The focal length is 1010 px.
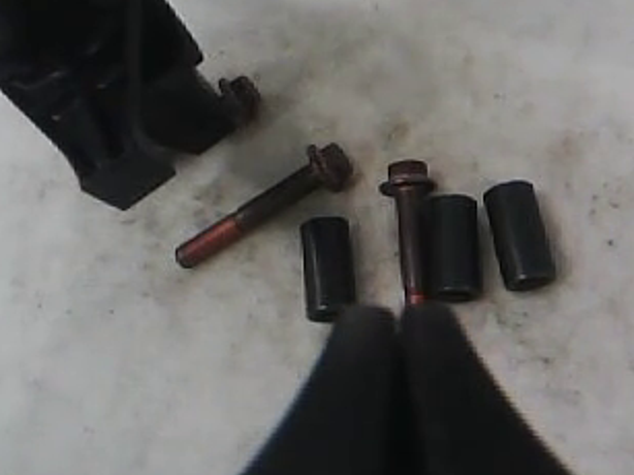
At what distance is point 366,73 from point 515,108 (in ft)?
0.206

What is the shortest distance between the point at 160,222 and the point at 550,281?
15.7 centimetres

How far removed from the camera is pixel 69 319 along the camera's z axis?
409 millimetres

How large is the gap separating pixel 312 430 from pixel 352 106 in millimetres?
307

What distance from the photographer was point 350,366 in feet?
0.330

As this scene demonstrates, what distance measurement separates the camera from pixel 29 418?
40.2 centimetres

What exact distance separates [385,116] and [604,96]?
0.083 meters

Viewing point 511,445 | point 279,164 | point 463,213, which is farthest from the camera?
point 279,164

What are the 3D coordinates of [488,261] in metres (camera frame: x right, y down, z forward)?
(0.059, 0.008, 0.352)

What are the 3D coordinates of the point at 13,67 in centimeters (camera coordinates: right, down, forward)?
(-9.3, -5.2, 31.5)

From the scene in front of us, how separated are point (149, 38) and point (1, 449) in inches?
6.76

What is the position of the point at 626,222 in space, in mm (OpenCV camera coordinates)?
(104, -5, 336)

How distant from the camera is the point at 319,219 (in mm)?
363

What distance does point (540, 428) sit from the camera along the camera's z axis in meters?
0.329

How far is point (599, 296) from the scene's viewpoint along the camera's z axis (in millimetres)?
334

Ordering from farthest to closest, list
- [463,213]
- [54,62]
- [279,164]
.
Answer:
[279,164] → [463,213] → [54,62]

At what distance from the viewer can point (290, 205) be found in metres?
0.386

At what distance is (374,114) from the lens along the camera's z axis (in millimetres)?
385

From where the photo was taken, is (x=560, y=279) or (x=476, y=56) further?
(x=476, y=56)

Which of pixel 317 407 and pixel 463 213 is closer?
pixel 317 407

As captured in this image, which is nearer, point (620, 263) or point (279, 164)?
point (620, 263)

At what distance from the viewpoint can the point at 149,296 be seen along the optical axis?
39.9 cm

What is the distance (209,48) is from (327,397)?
0.345m
